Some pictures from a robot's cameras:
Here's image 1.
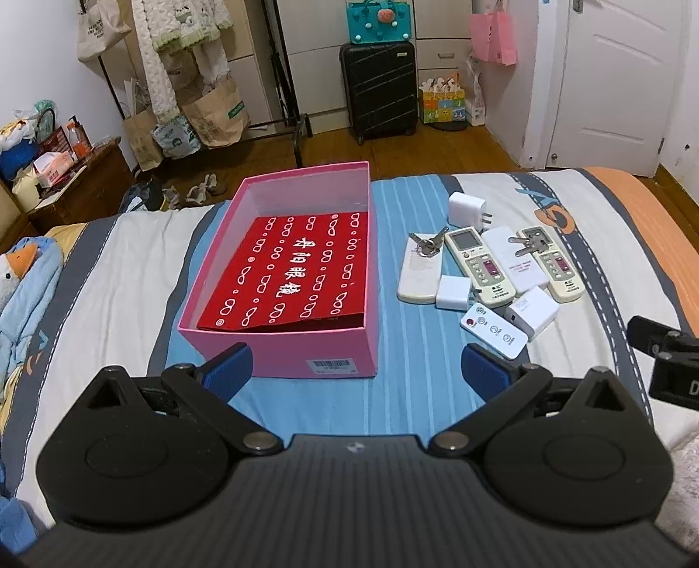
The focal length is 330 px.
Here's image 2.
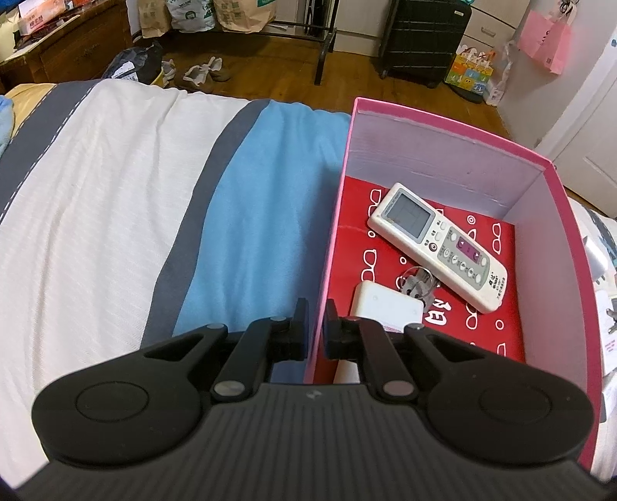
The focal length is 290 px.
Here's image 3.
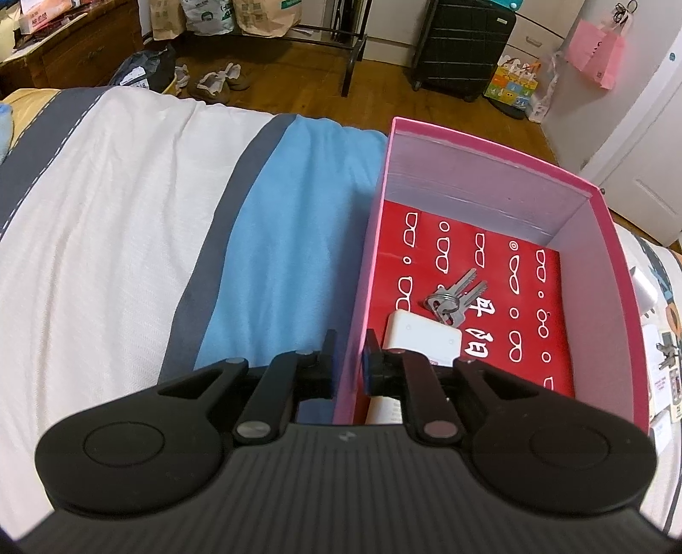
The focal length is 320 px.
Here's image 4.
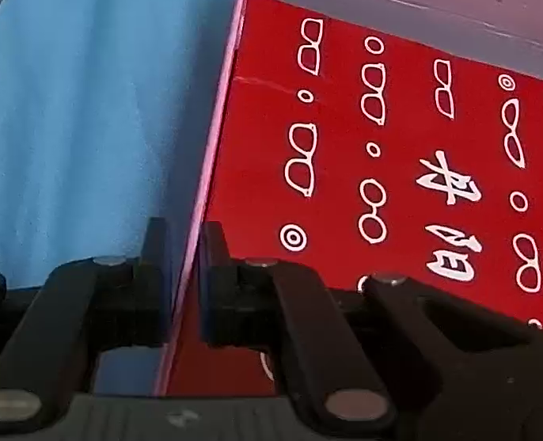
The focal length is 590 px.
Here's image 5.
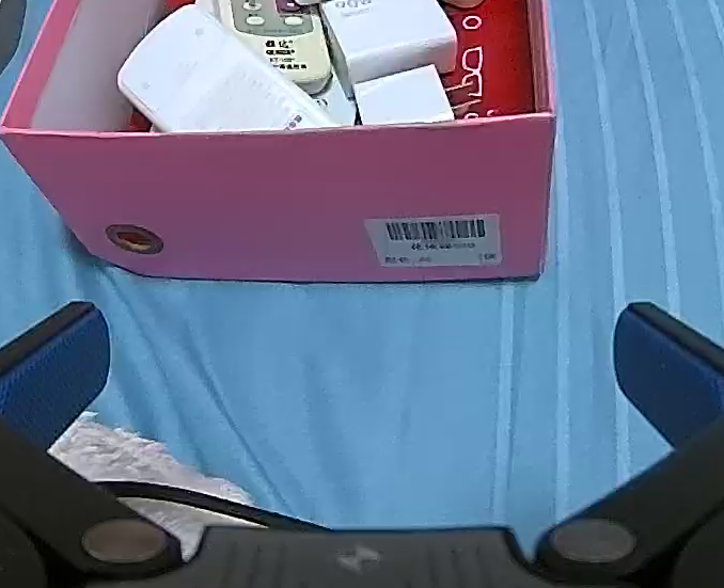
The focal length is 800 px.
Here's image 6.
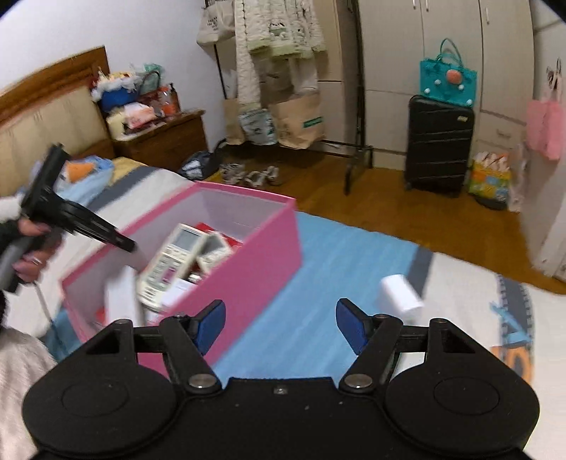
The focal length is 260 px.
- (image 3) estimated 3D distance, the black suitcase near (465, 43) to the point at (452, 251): 1.258 metres
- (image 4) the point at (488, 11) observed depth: 0.257 metres
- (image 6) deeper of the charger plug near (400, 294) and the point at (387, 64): The point at (387, 64)
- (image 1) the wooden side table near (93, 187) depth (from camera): 0.867 metres
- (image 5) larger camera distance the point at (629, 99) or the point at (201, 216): The point at (629, 99)
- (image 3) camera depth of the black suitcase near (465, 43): 1.020 metres
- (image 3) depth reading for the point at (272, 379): 0.083 metres
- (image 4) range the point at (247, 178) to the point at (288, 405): 0.154 metres
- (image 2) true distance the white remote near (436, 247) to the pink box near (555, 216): 0.125 metres
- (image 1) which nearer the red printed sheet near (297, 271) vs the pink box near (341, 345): The pink box
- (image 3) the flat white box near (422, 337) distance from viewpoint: 0.191 metres
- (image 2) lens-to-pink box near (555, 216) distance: 0.189 metres
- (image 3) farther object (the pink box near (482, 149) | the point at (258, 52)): The point at (258, 52)
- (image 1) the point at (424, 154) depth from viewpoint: 1.501 metres
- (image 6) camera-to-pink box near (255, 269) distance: 0.288 metres
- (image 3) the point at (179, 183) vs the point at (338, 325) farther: The point at (179, 183)
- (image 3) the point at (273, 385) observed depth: 0.080 metres
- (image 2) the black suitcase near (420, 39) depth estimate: 1.017 metres
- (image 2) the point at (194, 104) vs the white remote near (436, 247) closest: The white remote near (436, 247)
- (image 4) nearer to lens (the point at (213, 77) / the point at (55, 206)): The point at (55, 206)
